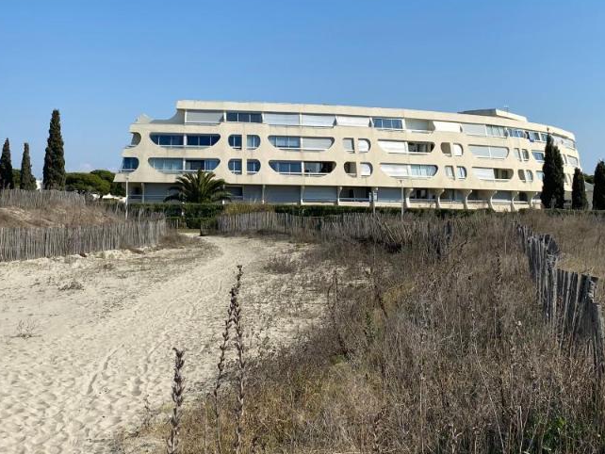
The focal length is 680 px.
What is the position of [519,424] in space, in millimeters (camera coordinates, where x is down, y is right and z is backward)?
(1226, 1354, -4360)

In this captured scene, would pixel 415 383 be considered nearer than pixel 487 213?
Yes

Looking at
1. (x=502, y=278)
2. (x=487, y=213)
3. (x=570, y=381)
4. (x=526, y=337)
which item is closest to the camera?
(x=570, y=381)

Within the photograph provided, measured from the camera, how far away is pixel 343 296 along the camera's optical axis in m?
13.8

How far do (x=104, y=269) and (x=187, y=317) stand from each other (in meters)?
9.25

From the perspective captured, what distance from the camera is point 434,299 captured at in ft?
28.3

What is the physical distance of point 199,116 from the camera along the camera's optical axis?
57.9 metres

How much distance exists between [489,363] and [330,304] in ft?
22.9

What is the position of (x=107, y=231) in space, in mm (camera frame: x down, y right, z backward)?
(156, -7930, -27446)

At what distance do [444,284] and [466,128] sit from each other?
190 ft

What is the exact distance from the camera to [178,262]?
25950mm

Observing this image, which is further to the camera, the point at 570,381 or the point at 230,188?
the point at 230,188

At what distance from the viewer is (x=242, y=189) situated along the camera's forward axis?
57821 mm

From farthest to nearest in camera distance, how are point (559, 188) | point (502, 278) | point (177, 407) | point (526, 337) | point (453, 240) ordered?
point (559, 188) > point (453, 240) > point (502, 278) > point (526, 337) > point (177, 407)

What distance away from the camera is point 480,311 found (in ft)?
25.2

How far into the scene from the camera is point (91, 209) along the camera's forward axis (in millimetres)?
33696

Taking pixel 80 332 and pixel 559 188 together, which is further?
pixel 559 188

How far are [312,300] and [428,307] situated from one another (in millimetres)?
7394

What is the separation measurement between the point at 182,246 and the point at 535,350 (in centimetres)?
2767

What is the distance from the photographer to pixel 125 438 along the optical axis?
7.11 meters

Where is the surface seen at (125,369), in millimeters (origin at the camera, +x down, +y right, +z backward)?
(2139, -2665, -10288)

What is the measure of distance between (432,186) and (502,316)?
55.1m

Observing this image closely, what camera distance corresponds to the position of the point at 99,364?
34.8 ft
